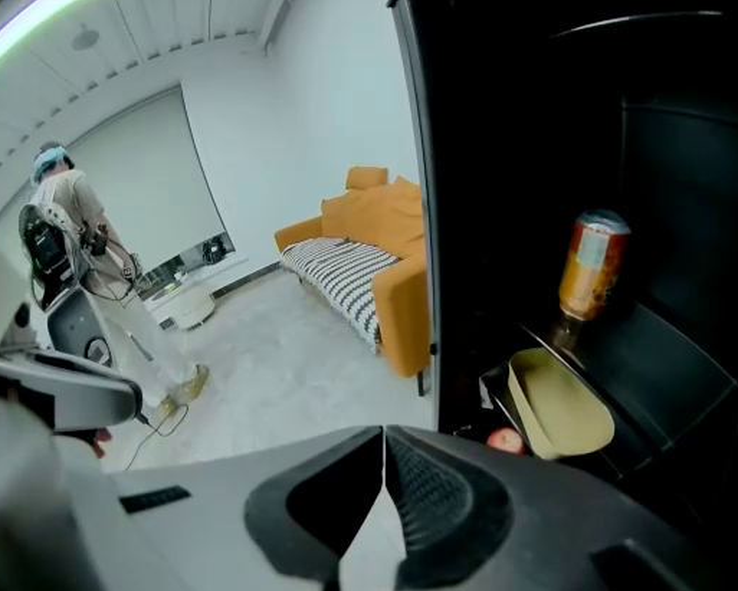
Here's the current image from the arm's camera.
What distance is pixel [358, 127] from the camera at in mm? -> 1288
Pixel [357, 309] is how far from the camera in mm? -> 784
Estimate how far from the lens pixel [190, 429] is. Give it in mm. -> 835
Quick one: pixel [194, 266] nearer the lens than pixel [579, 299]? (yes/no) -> no
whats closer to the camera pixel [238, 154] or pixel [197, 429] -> pixel [197, 429]
